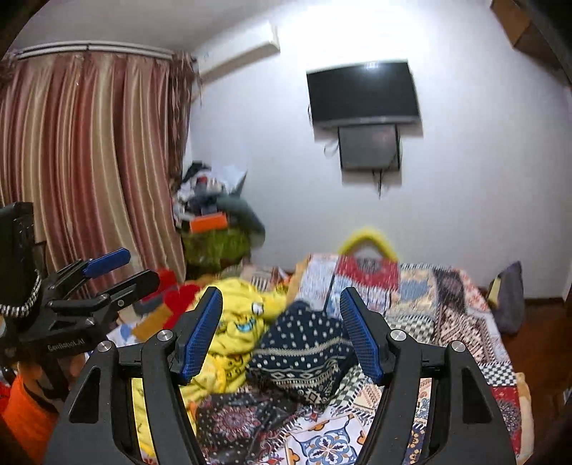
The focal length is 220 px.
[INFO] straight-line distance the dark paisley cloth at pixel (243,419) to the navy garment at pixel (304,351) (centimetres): 19.8
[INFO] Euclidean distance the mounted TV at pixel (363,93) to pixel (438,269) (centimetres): 111.4
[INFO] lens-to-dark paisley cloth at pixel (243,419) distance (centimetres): 31.6
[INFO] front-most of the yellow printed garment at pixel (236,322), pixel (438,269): yellow printed garment at pixel (236,322)
